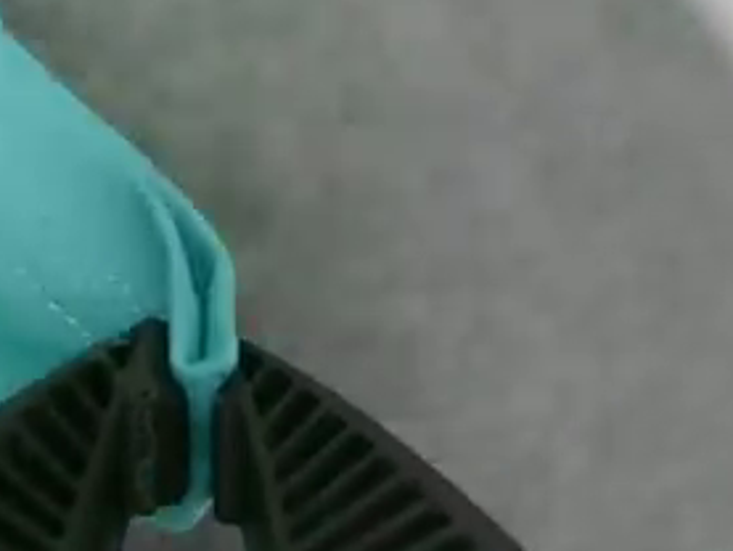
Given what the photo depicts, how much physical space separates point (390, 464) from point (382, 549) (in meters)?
0.011

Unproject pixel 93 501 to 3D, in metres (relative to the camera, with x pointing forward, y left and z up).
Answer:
(0.107, 0.024, -0.020)

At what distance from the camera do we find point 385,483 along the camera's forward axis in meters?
0.108

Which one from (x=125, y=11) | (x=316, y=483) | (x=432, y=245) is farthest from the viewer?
(x=432, y=245)

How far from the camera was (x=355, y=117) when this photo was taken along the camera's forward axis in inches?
13.79

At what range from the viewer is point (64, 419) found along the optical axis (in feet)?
0.386

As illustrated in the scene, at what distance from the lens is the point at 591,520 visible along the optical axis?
404 mm

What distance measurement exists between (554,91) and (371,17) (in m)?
0.081

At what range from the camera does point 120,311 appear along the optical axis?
150mm

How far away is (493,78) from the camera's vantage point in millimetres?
388

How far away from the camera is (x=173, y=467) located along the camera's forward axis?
0.419ft

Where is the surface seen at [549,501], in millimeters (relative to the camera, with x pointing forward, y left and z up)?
(393, -57, -71)

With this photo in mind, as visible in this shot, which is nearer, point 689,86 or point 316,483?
point 316,483

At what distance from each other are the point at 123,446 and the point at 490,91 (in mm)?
286

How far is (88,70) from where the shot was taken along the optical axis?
0.296 metres

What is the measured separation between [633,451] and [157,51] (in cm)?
21.8

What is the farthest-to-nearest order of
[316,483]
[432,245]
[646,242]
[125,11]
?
1. [646,242]
2. [432,245]
3. [125,11]
4. [316,483]

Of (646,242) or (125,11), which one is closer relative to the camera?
(125,11)

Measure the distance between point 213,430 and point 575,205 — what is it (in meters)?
0.297

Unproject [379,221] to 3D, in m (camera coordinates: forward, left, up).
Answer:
(0.354, -0.004, 0.016)

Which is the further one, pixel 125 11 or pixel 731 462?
pixel 731 462

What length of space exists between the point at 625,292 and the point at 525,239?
0.052 meters

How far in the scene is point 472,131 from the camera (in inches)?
15.00
